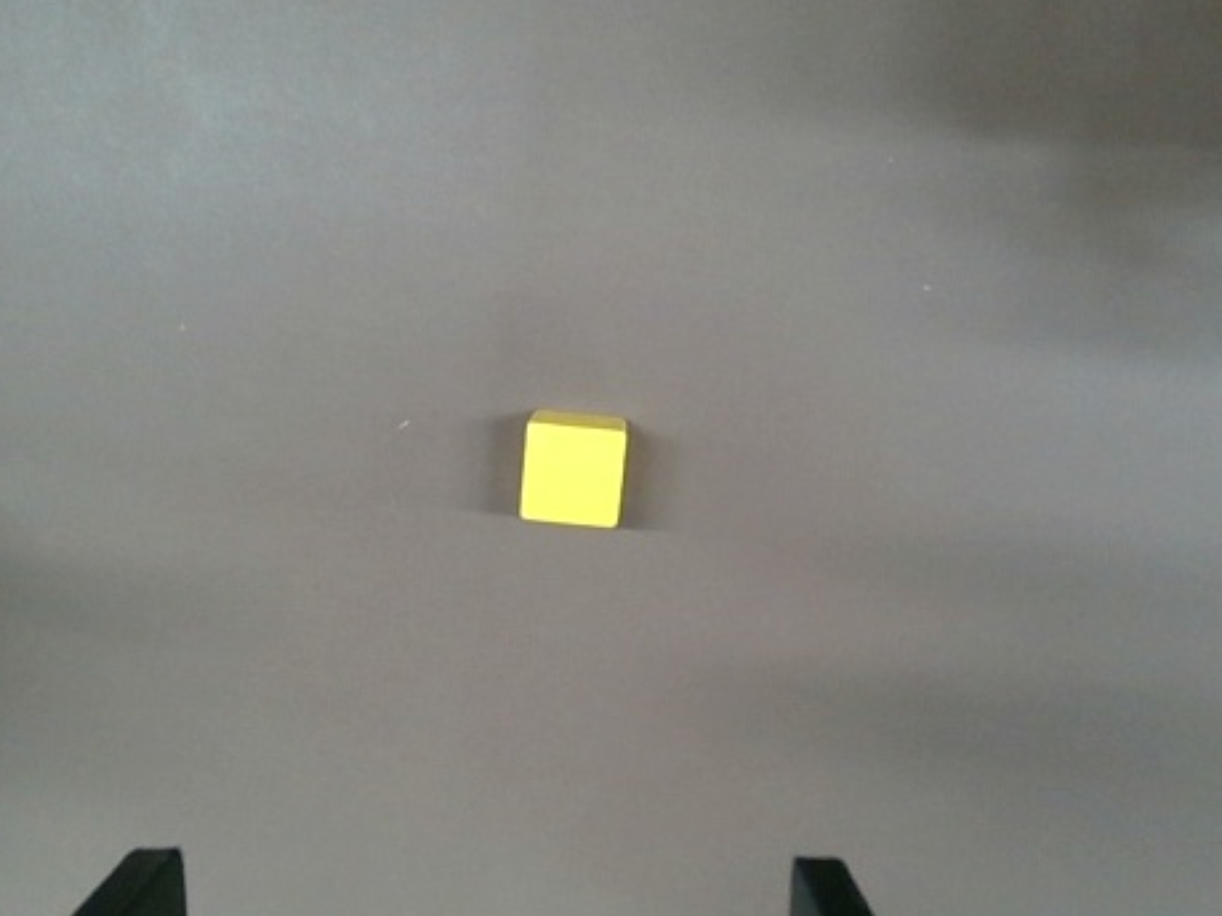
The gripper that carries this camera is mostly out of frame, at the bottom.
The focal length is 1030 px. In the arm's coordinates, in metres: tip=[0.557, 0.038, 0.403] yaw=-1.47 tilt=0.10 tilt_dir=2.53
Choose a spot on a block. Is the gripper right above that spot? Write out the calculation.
Block: at (573, 472)
Going straight down, the gripper lands at: (586, 487)
Offset right in the image ≈ -0.006 m
Offset up in the image ≈ 0.008 m
Image right, in the arm's axes = (cos(yaw), sin(yaw)) = (cos(-1.47), sin(-1.47)) = (0.101, -0.995)
Image up, in the arm's axes = (-sin(yaw), cos(yaw)) = (0.995, 0.101)
Move = offset right × image right + offset up × image up = -0.006 × (0.101, -0.995) + 0.008 × (0.995, 0.101) = (0.007, 0.007) m
Target = tip + move = (0.557, 0.038) + (0.007, 0.007) = (0.564, 0.045) m
Distance to move = √(0.007² + 0.007²) = 0.010 m
Lined up (within 0.02 m)? 0.010 < 0.02, so yes
